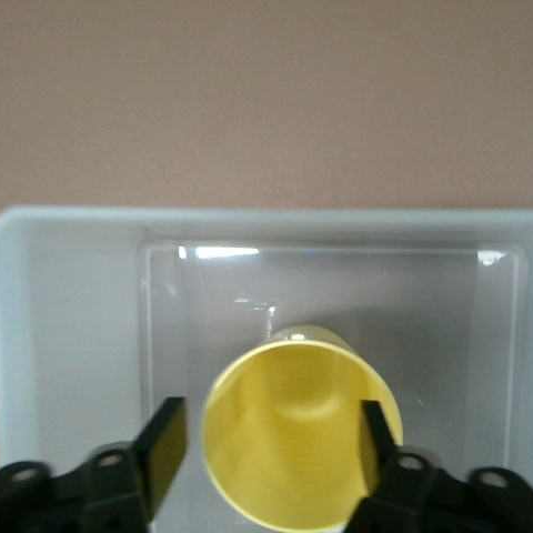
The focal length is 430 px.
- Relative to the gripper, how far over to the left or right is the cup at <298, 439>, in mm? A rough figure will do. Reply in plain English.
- Taken left-right from the claw, the cup at <298, 439> is located 9 mm to the right.
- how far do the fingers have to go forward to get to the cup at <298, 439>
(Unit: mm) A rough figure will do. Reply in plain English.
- Measured along the approach axis, the fingertips are short of the cup at <298, 439> by 62 mm.
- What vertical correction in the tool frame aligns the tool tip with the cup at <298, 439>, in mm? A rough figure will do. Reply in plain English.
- On the wrist cam picture, the cup at <298, 439> is away from where the fingers aim, vertically, by 33 mm down.
